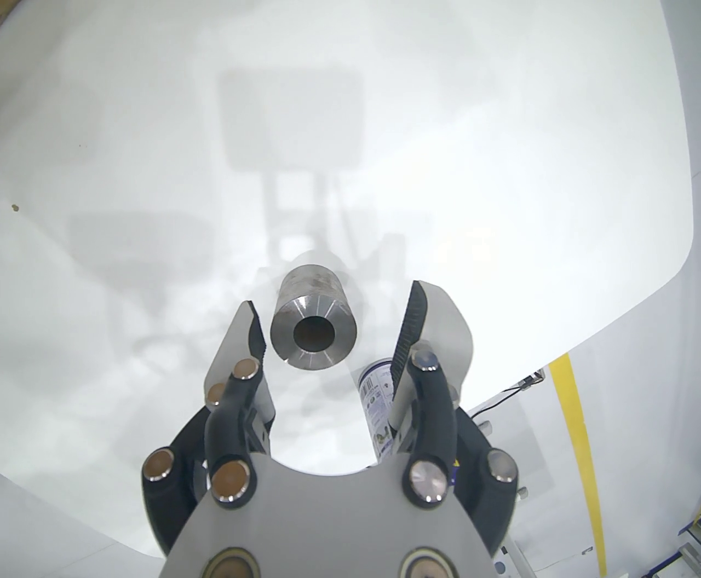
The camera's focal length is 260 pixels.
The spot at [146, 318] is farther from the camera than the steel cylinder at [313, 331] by 40 mm.
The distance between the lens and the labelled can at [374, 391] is 169 mm.
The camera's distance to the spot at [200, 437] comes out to 79 mm.
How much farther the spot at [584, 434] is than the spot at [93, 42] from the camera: 1061 mm.
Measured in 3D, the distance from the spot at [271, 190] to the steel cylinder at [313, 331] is 77 mm.
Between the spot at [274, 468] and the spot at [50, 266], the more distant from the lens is the spot at [50, 266].
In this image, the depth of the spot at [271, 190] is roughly 139 mm.
